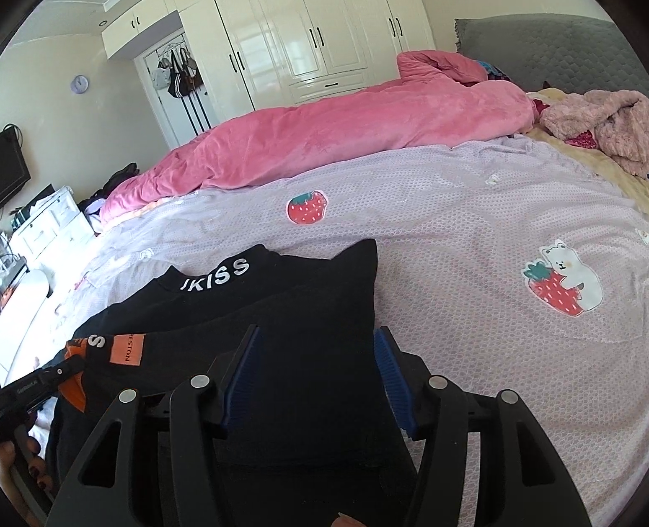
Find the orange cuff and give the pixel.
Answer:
(76, 386)

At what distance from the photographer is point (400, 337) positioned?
175 millimetres

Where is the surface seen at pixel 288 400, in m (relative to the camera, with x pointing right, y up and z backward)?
(-0.022, -0.085, -0.143)

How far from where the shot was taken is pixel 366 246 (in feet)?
0.72

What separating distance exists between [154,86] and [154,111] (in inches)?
14.81

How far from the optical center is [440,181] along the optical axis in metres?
0.32

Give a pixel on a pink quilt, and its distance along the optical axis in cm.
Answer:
[321,135], 40.1 cm

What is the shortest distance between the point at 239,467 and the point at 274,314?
12.3 centimetres

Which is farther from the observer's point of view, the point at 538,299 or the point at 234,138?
the point at 234,138

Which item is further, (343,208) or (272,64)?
(272,64)

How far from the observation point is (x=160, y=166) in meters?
0.77

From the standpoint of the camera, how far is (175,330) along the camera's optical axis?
22.5cm

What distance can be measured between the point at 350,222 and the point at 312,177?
0.16m

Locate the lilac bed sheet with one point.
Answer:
(468, 227)

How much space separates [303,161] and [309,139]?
0.137 ft

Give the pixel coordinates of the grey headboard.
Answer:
[552, 47]

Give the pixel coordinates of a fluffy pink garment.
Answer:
[606, 123]

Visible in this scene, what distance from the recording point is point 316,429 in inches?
4.95

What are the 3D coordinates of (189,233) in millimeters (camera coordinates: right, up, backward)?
(-236, 54, -404)

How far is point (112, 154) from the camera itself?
173.3cm

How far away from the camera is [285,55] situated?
1.84m
